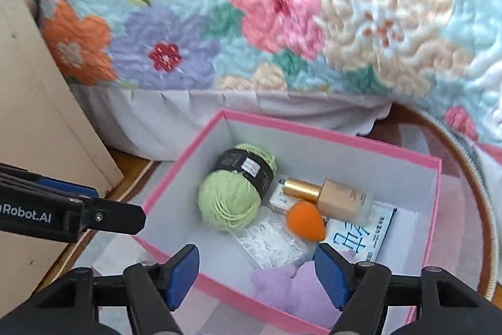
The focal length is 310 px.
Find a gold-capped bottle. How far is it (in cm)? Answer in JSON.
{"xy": [330, 199], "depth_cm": 34.6}
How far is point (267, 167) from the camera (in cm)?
39.5
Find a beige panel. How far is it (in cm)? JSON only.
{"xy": [5, 94], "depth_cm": 27.7}
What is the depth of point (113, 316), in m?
0.33
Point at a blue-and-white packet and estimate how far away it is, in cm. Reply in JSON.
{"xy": [363, 236], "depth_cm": 34.1}
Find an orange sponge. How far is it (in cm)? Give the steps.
Location: (305, 221)
Endpoints: (292, 233), (321, 214)
Span in pixels = √((321 − 292)² + (233 − 214)²) = 35 px
Actual span ≈ 3.9 cm
Distance = focal length × actual span ÷ span in pixels = 310 × 3.9 ÷ 35 = 34.5 cm
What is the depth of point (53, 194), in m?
0.12
